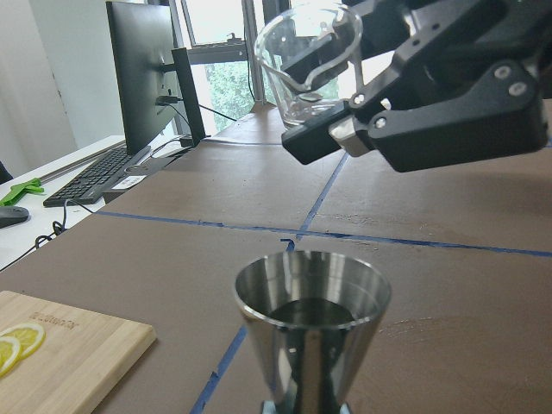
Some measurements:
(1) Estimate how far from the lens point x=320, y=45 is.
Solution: Its depth is about 0.200 meters.
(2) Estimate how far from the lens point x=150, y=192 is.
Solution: Its depth is about 0.795 meters.
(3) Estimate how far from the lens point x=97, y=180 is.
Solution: Its depth is about 1.130 meters.
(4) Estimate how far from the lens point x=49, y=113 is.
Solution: Its depth is about 2.144 meters.
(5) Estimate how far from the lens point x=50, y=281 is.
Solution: Its depth is about 0.547 meters.
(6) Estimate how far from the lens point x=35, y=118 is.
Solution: Its depth is about 2.188 meters.
